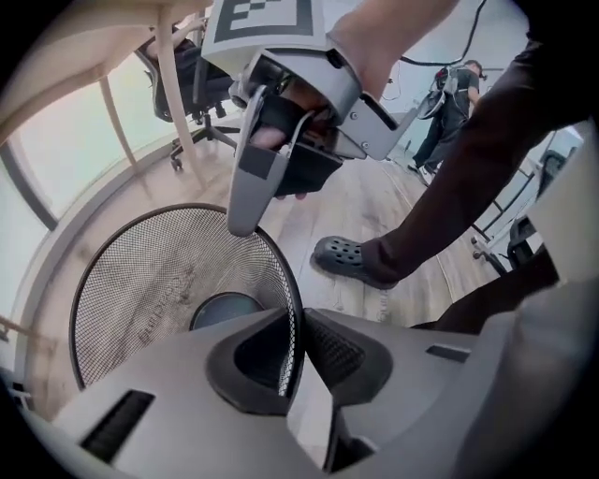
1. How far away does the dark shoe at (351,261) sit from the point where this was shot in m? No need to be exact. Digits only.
0.36
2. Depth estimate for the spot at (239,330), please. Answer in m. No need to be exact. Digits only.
0.07
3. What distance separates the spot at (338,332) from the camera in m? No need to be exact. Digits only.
0.07
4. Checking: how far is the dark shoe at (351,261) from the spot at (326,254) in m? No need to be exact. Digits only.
0.07
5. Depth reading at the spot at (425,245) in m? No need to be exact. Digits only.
0.23
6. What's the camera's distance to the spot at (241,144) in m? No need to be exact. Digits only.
0.07
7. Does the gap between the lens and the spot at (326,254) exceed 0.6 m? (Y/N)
N
